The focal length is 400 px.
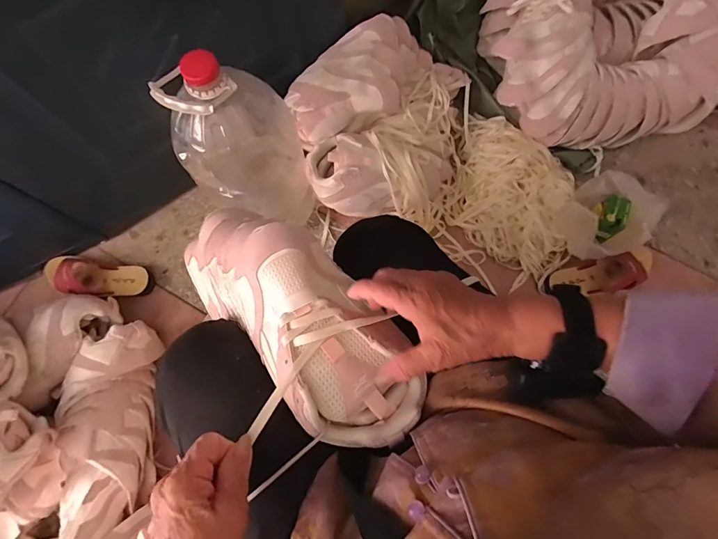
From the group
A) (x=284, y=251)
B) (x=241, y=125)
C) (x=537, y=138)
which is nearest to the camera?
(x=284, y=251)

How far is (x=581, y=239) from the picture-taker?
2.541 feet

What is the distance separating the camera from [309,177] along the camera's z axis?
0.74 m

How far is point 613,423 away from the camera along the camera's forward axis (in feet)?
1.04

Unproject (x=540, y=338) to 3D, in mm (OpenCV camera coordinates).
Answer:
(136, 52, 297)

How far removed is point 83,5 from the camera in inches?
19.90

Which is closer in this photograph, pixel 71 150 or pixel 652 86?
pixel 71 150

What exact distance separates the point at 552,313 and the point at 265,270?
24.8cm

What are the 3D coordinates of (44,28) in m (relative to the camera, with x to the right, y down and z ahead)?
(-0.386, -0.295, 0.486)

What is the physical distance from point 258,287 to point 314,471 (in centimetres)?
17.8

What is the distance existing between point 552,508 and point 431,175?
0.66 metres

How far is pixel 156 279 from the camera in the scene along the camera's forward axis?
900mm

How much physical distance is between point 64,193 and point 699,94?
126.6 cm

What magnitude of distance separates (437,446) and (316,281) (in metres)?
0.18

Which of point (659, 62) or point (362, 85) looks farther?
point (659, 62)

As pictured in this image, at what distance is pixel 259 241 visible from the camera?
1.249 ft

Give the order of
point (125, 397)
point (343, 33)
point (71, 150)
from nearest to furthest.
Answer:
1. point (71, 150)
2. point (125, 397)
3. point (343, 33)

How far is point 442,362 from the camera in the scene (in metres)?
0.31

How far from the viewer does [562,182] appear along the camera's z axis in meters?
0.82

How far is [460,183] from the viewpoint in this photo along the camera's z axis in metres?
0.89

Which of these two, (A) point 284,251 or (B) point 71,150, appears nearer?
(A) point 284,251

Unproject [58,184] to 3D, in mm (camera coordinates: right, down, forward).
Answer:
(-519, -147, 684)

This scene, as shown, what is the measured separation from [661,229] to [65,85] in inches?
46.53
